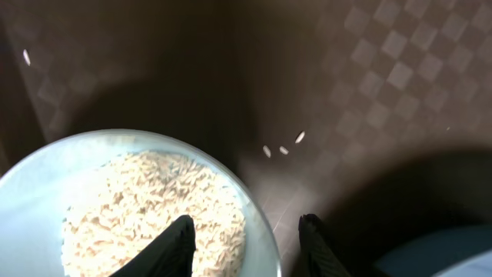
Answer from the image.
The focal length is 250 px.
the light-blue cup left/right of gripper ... Left.
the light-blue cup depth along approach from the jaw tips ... 1.3 centimetres.
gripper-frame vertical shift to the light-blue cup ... Up: 0.9 centimetres.
